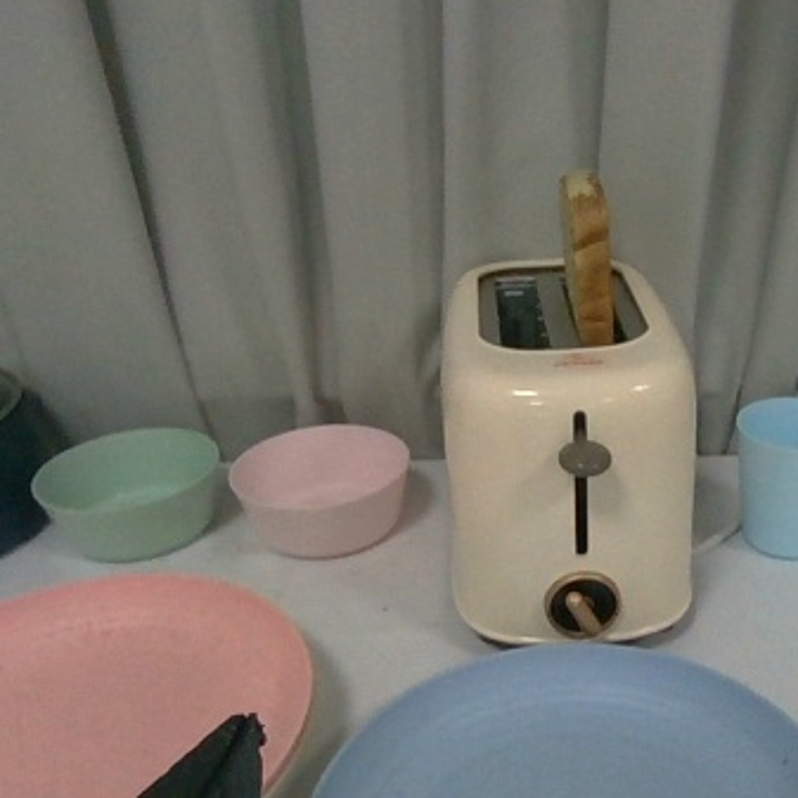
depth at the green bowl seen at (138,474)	67.4 cm
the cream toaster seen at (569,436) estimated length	18.8 cm
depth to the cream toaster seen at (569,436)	44.7 cm
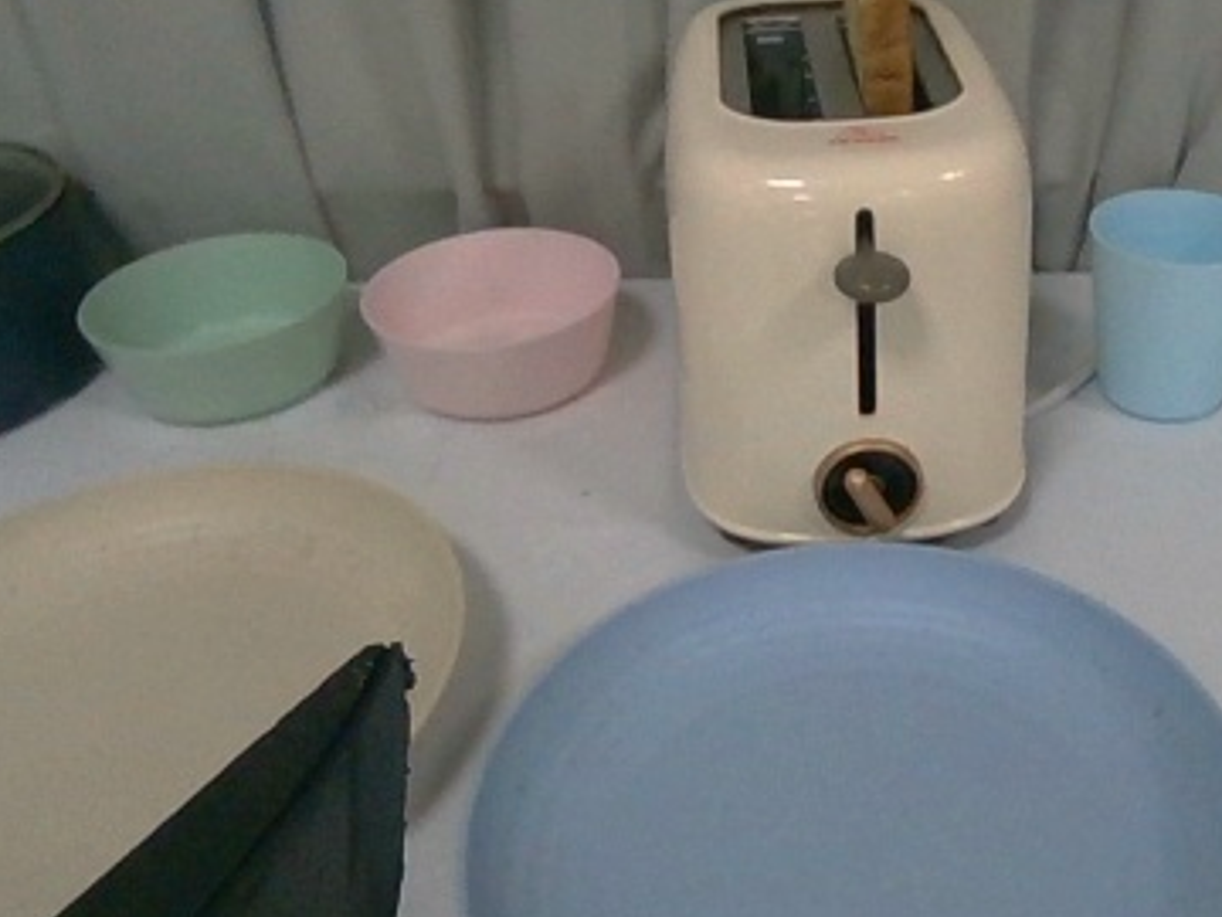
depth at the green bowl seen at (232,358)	58.8 cm
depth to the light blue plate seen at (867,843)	39.9 cm
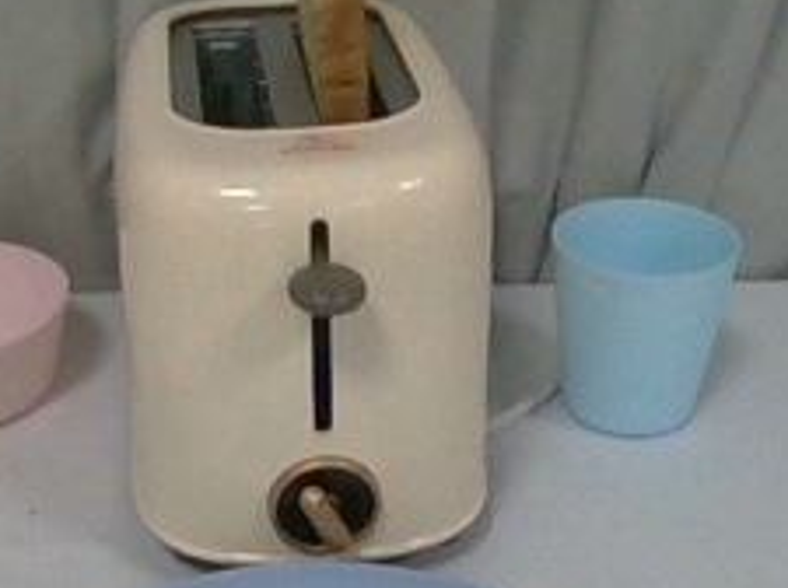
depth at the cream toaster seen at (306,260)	44.8 cm
